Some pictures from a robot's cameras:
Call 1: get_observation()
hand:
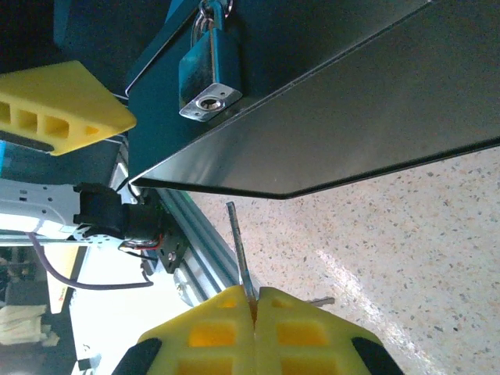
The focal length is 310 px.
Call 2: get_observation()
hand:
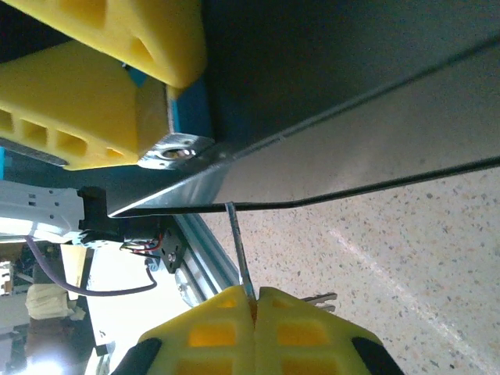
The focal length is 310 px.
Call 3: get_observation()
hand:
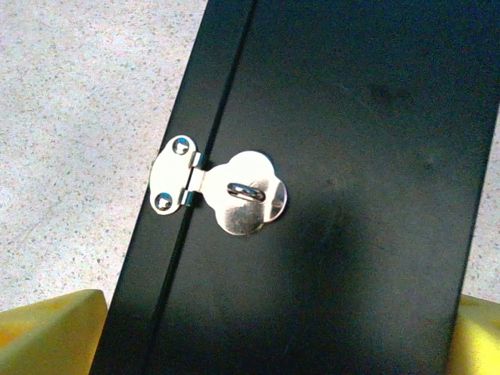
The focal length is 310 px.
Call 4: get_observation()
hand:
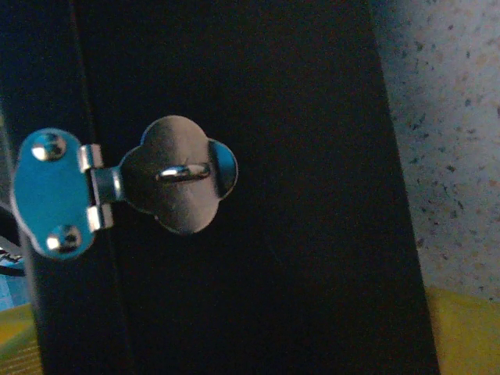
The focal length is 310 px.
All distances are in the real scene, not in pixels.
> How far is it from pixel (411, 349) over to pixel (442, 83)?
86 millimeters.
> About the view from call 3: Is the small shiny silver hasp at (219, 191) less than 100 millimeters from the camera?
Yes.
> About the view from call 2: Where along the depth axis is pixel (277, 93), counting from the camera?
74 millimeters.
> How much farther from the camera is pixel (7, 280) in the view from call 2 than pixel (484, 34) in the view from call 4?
3965 millimeters.
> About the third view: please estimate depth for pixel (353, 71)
83 millimeters.
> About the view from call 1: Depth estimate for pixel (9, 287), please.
3075 millimeters.
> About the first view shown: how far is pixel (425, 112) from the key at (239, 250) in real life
120 millimeters.
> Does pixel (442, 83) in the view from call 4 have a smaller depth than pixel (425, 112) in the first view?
Yes.
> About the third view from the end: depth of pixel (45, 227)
393 millimeters.
